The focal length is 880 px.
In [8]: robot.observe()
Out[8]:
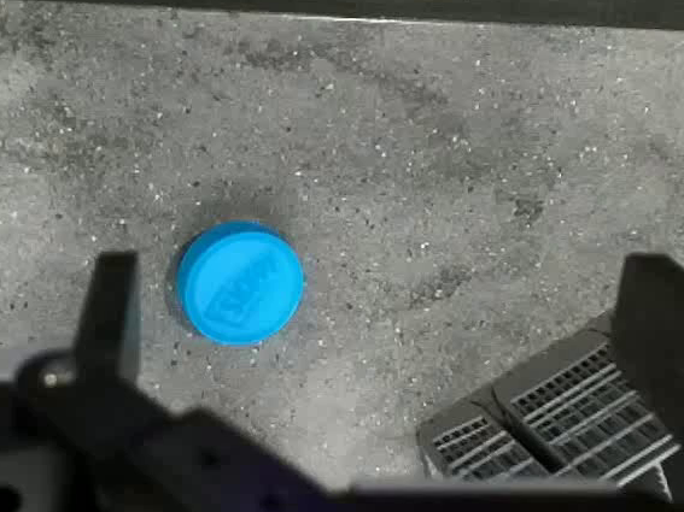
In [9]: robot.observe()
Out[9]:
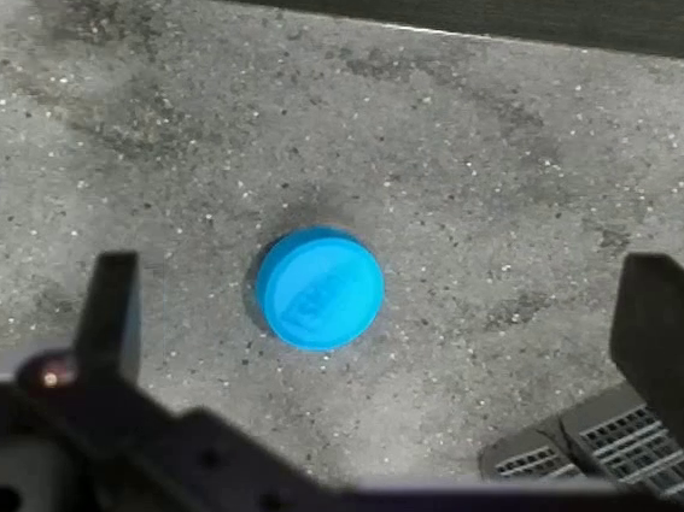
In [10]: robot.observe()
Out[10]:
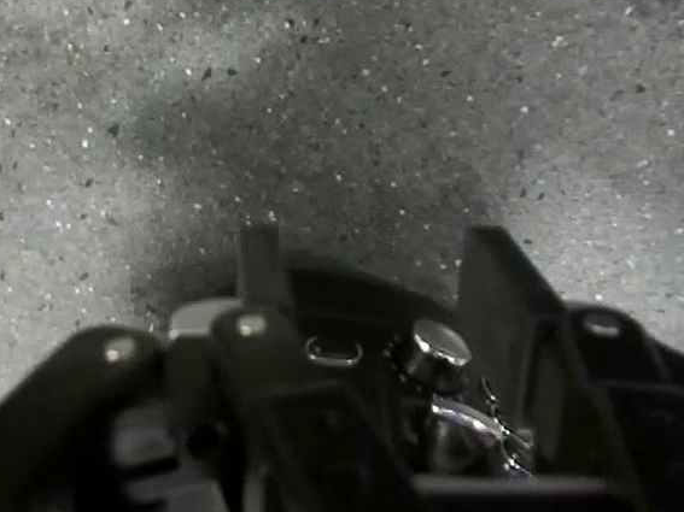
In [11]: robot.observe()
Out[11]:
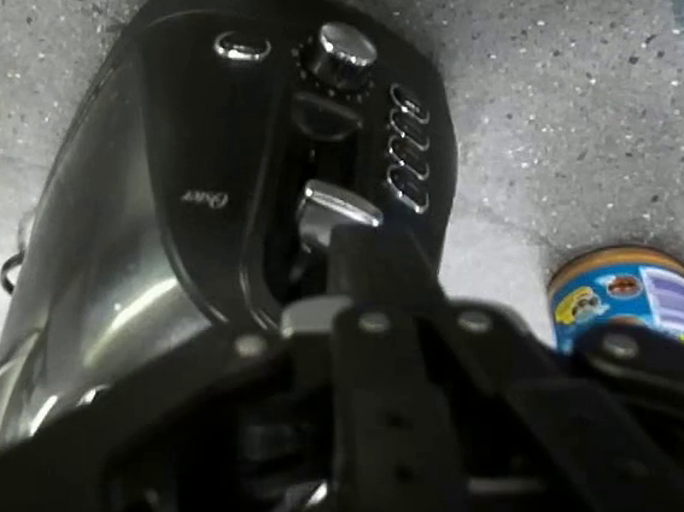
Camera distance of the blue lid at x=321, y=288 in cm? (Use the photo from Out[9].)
~52.3 centimetres
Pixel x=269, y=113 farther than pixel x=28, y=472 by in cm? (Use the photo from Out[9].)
~38.1 centimetres
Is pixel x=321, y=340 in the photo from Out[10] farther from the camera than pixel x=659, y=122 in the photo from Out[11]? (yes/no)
no
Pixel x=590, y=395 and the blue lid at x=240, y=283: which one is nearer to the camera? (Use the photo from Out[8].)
the blue lid at x=240, y=283
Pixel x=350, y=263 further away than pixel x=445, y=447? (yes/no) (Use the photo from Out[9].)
no
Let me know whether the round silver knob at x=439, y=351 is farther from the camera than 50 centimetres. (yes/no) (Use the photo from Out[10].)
no
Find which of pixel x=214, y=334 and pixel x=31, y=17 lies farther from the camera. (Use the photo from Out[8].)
pixel x=214, y=334
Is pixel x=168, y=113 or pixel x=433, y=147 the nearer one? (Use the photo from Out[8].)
pixel x=168, y=113
